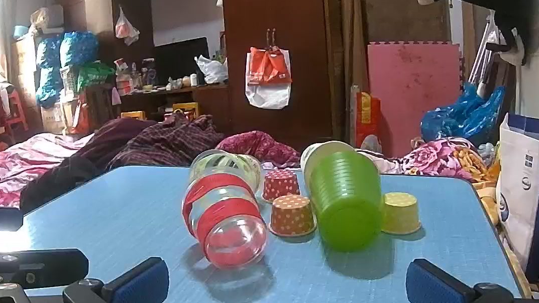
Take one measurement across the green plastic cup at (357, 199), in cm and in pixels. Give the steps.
Physical size: about 6.2 cm
Endpoints: (313, 207), (382, 195)
Size in the image = sqrt((382 - 313)^2 + (207 - 195)^2) = 70 px
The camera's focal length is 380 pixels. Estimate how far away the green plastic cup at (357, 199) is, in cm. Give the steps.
Depth = focal length * physical size / size in the image = 380 * 6.2 / 70 = 33.7 cm
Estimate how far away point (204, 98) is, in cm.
289.7
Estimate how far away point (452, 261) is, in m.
0.298
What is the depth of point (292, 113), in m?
2.694
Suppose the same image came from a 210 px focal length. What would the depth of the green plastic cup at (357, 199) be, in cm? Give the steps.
Depth = focal length * physical size / size in the image = 210 * 6.2 / 70 = 18.6 cm
